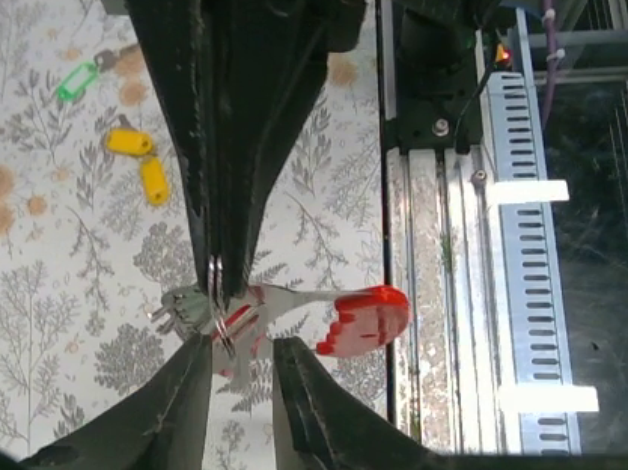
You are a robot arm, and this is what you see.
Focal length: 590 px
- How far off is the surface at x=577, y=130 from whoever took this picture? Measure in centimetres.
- 52.6cm
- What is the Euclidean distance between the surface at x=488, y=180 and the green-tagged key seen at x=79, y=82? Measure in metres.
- 0.402m
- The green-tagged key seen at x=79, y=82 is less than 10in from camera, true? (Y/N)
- N
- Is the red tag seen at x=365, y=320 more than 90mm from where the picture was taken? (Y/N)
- Y
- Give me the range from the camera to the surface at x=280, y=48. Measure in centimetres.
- 12.6cm
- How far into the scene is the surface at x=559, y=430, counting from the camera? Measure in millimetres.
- 433mm
